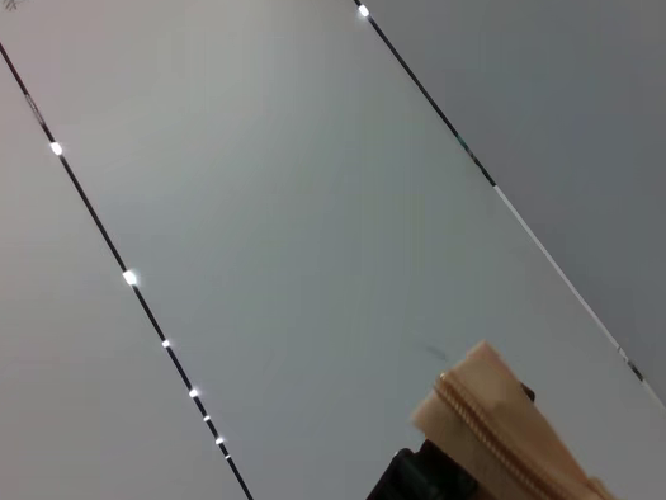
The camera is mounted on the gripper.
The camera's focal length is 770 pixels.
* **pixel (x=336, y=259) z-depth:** 0.871 m
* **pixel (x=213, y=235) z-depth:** 0.871 m
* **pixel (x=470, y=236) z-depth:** 0.890 m
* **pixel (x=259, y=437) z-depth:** 0.788 m
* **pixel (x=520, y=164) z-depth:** 0.840 m
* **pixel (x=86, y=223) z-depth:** 0.862 m
